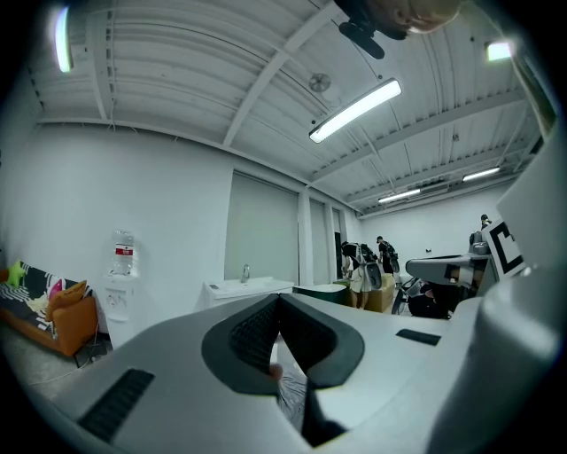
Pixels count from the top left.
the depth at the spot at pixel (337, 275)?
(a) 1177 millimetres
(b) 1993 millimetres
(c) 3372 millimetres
c
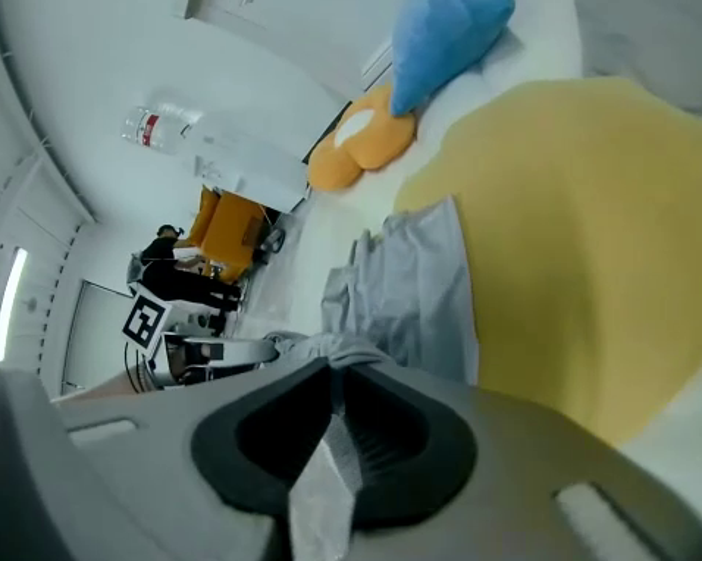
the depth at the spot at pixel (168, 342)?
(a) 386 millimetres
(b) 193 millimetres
b
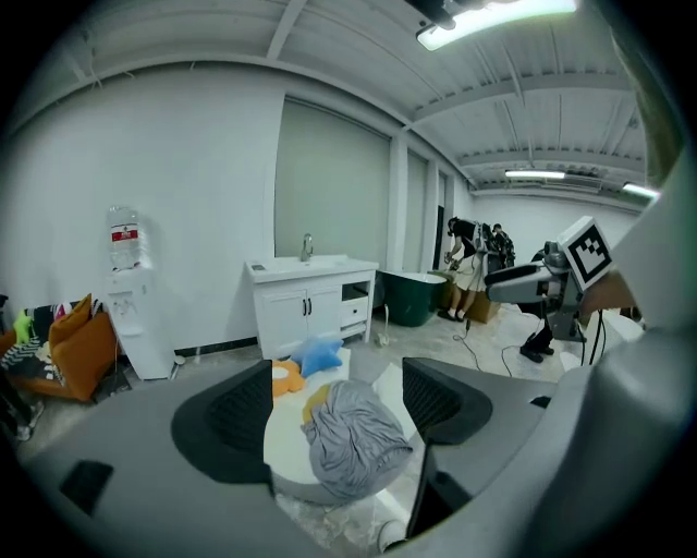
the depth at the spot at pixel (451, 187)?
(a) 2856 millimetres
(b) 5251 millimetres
a
